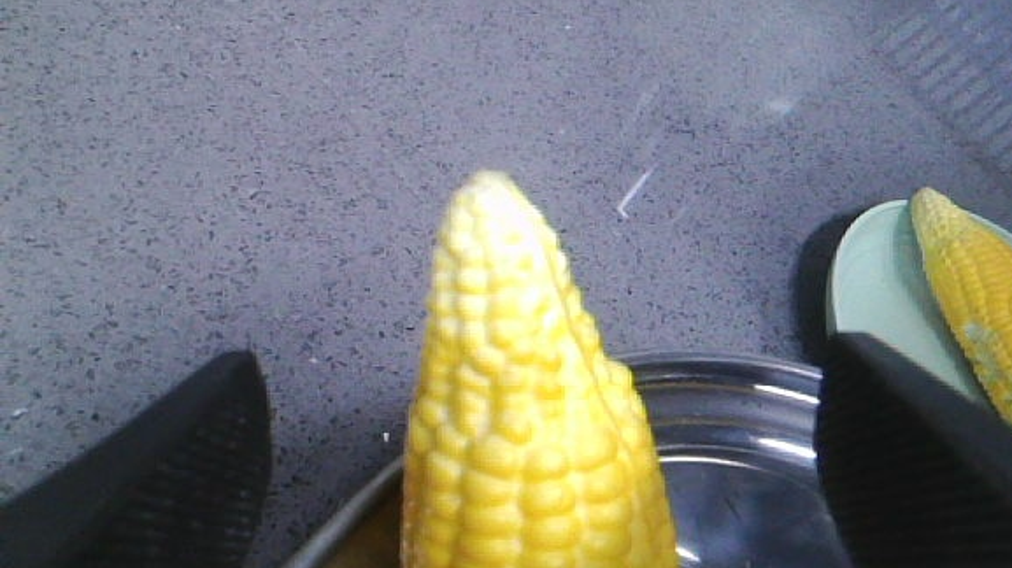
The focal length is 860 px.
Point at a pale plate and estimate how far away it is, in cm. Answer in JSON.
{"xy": [879, 295], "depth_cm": 42.2}
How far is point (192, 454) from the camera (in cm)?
9.4
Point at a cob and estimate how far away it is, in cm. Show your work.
Location: (539, 525)
Opposite edges: (413, 404), (641, 404)
Size in the image = 641 - 413 = 228 px
Physical size ≈ 3.4 cm
Distance = focal length * physical size / size in the image = 860 * 3.4 / 228 = 12.8 cm
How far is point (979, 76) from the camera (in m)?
0.62
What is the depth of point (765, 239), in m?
0.43
